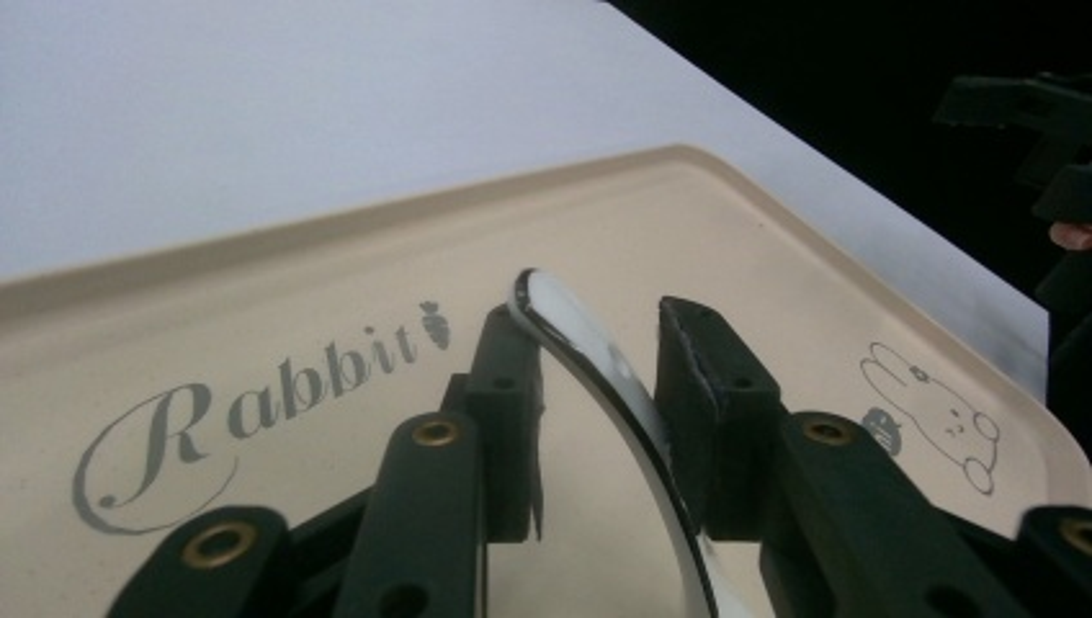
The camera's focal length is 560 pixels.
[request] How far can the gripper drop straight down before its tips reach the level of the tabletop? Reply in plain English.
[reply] I'd estimate 0.061 m.
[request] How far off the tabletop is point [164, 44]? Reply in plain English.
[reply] It's 0.000 m up.
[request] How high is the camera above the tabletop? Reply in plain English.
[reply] The camera is at 0.135 m.
